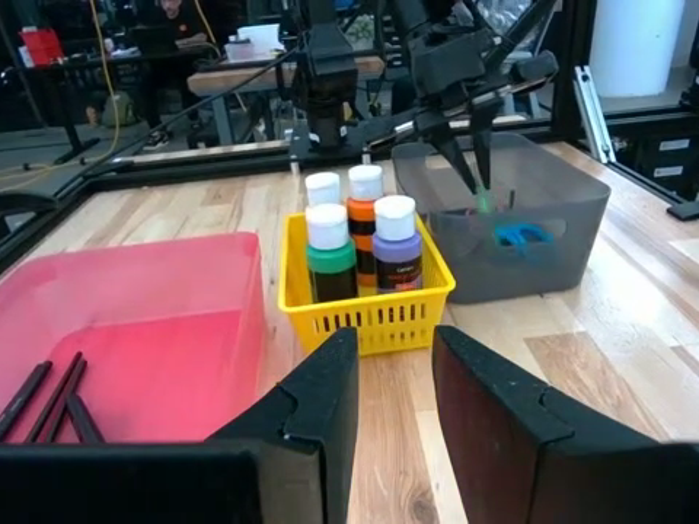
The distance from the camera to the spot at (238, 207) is 615 mm.
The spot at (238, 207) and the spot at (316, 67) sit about 214 mm from each other.
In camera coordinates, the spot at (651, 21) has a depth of 3575 mm.
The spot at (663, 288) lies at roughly 368 mm from the camera.
